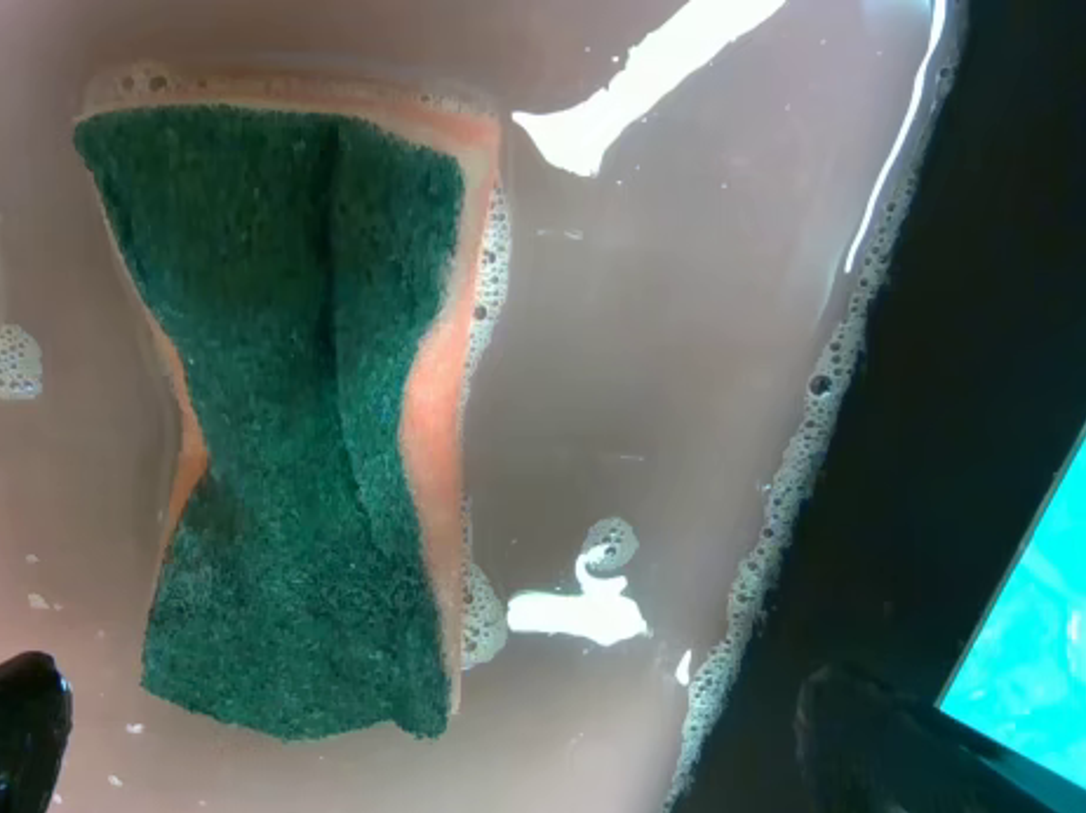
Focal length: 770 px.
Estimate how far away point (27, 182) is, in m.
0.113
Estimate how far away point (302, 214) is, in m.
0.089
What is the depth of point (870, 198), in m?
0.112
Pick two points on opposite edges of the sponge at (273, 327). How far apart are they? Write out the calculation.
Physical size: about 9.5 cm
Opposite edges: (246, 724), (290, 79)
Size in the image = sqrt((290 - 246)^2 + (724 - 79)^2) = 646 px
